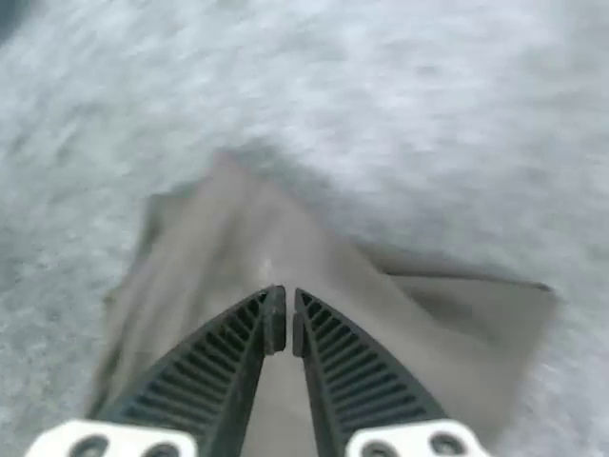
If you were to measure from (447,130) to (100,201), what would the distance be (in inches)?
5.61

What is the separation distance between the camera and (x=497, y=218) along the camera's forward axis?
0.180 meters

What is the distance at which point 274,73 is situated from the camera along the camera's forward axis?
164mm

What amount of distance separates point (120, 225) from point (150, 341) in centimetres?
5.2

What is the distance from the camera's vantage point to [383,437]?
75 millimetres

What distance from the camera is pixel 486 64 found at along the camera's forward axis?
164 mm

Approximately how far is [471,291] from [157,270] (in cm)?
13.6

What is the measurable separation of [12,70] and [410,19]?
15.1 centimetres

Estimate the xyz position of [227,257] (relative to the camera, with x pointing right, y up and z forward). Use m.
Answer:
(-0.036, -0.012, 0.179)

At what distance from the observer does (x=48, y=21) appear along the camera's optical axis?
6.19 inches

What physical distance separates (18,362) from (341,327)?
0.166 meters

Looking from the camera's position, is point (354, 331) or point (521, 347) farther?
point (521, 347)

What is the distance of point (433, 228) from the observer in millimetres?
181

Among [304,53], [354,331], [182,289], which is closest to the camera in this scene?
[354,331]

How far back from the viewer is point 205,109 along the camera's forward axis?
0.547 feet

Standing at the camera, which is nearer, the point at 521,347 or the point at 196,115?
the point at 196,115

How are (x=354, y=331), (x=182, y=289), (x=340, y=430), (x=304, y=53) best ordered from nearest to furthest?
(x=340, y=430) < (x=354, y=331) < (x=304, y=53) < (x=182, y=289)

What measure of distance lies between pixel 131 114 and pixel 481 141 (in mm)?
138

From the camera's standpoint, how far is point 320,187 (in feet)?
0.575

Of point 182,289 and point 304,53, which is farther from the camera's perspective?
point 182,289

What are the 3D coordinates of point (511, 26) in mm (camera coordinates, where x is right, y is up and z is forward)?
(74, 76, 161)

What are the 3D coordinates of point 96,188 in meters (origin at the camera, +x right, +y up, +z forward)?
(-0.088, 0.016, 0.174)

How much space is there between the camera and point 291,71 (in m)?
0.164
